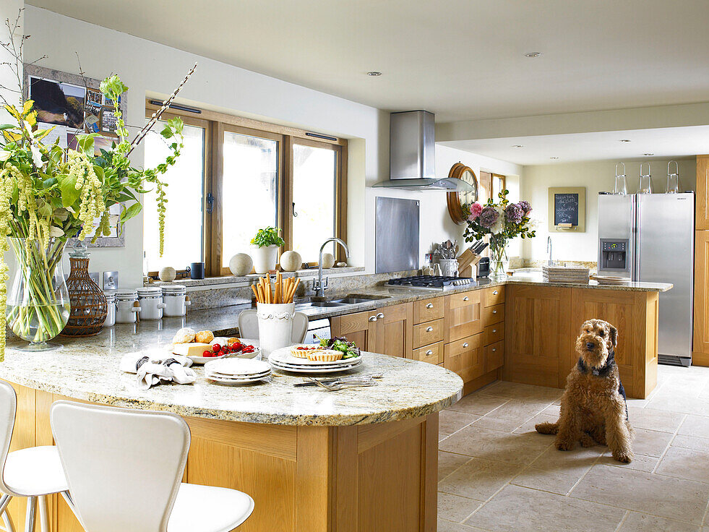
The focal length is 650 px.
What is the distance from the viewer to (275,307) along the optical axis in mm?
2085

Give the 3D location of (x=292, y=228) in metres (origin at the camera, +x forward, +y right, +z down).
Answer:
(4.68, -0.45, -0.27)

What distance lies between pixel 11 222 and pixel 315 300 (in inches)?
91.7

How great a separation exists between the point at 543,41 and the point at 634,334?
8.90 ft

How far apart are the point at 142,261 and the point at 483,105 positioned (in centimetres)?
297

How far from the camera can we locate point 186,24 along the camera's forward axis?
3.06 meters

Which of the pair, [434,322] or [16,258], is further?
[434,322]

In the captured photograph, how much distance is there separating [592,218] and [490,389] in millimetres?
3289

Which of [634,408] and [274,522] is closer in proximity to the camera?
[274,522]

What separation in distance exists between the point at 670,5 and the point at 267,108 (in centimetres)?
233

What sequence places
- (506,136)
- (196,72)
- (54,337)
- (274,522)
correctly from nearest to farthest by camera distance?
(274,522), (54,337), (196,72), (506,136)

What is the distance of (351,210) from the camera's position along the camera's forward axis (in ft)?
16.8

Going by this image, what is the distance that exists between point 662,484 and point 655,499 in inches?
8.6

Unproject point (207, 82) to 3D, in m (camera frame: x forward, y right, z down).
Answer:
(3.69, -0.84, -1.05)

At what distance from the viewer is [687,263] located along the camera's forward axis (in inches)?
252

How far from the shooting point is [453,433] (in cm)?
411

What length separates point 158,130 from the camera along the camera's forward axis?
3.66 metres

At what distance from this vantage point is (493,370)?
5.57 meters

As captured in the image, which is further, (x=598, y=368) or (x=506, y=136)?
(x=506, y=136)

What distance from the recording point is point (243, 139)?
427 cm

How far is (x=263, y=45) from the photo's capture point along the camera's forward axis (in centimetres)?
340

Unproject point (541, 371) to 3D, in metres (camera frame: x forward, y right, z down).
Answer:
(5.52, 1.59, 0.90)

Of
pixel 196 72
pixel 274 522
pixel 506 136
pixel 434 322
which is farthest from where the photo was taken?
pixel 506 136
